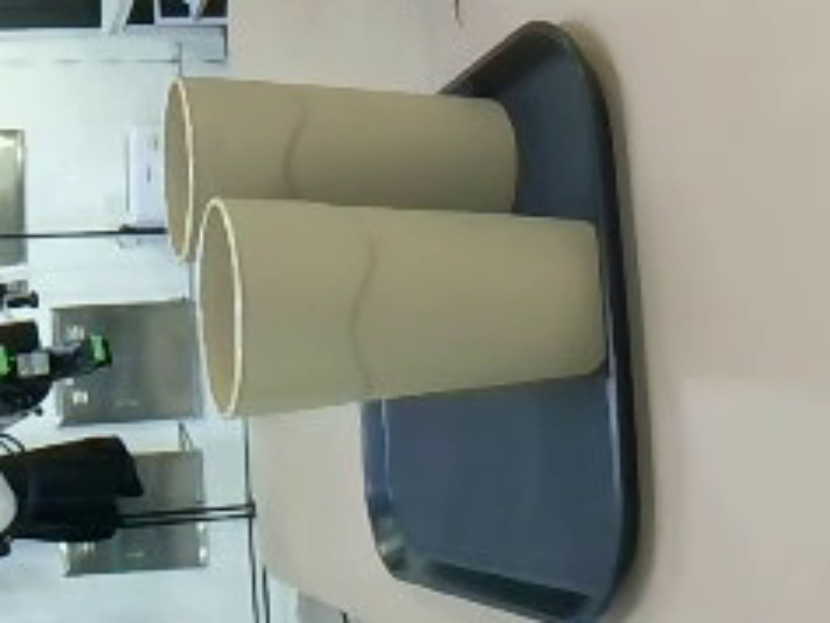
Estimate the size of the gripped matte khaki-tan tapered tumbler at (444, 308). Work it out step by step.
True size: about 16.7 cm
Endpoints: (197, 308), (600, 308)
Apparent size = 600 - 197 = 403 px
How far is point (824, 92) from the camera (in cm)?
35.9
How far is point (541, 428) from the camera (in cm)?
57.4
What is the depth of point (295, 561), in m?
1.081
